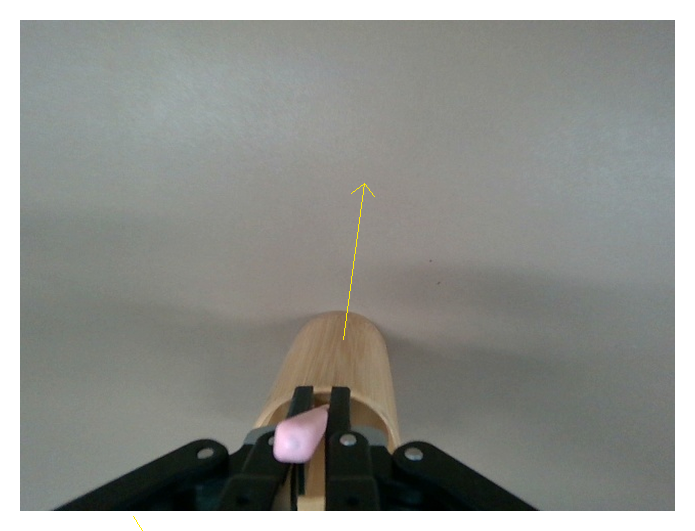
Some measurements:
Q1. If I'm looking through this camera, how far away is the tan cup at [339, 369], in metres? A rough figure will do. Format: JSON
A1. {"value_m": 0.22}

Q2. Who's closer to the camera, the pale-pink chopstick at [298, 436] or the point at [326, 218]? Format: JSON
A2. {"value": "pale-pink chopstick at [298, 436]"}

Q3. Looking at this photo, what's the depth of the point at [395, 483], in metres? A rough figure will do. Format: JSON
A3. {"value_m": 0.11}

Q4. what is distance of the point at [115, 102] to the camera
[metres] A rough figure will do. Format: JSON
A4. {"value_m": 0.30}

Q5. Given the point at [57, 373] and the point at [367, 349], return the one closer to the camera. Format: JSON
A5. {"value": "point at [367, 349]"}

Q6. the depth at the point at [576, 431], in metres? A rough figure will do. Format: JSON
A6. {"value_m": 0.34}

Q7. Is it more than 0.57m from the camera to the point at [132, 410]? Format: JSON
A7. {"value": false}

